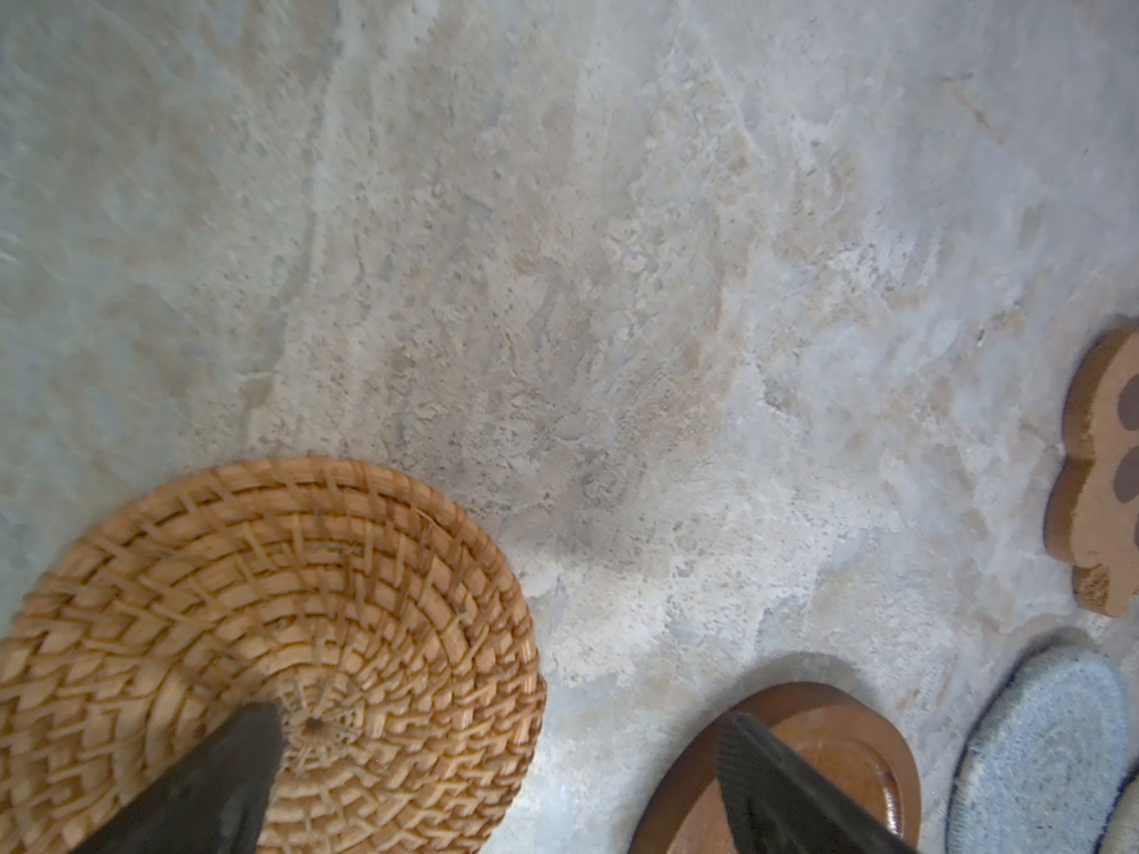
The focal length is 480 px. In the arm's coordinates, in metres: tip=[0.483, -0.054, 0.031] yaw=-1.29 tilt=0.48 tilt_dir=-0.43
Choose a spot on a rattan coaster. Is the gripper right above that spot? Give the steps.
Rattan coaster: at (255, 630)
Where the gripper would land: (475, 682)
Error right in the image ≈ -0.045 m
Error up in the image ≈ 0.018 m
Image right, in the arm's axes = (cos(yaw), sin(yaw)) = (cos(-1.29), sin(-1.29)) = (0.277, -0.961)
Image up, in the arm's axes = (-sin(yaw), cos(yaw)) = (0.961, 0.277)
Move = error right × image right + error up × image up = -0.045 × (0.277, -0.961) + 0.018 × (0.961, 0.277) = (0.005, 0.048) m
Goal = tip + move = (0.483, -0.054) + (0.005, 0.048) = (0.488, -0.006) m
Distance to move = √(0.005² + 0.048²) = 0.048 m
Lined up (within 0.02 m)? 0.048 ≥ 0.02, so no
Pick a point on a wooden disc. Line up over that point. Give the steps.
Wooden disc: at (837, 746)
Where the gripper would land: (475, 682)
Error right in the image ≈ 0.114 m
Error up in the image ≈ -0.040 m
Image right, in the arm's axes = (cos(yaw), sin(yaw)) = (cos(-1.29), sin(-1.29)) = (0.277, -0.961)
Image up, in the arm's axes = (-sin(yaw), cos(yaw)) = (0.961, 0.277)
Move = error right × image right + error up × image up = 0.114 × (0.277, -0.961) + (-0.040) × (0.961, 0.277) = (-0.007, -0.121) m
Goal = tip + move = (0.483, -0.054) + (-0.007, -0.121) = (0.476, -0.175) m
Distance to move = √((-0.007)² + (-0.121)²) = 0.121 m
Lined up before moving (within 0.02 m)? 0.121 ≥ 0.02, so no
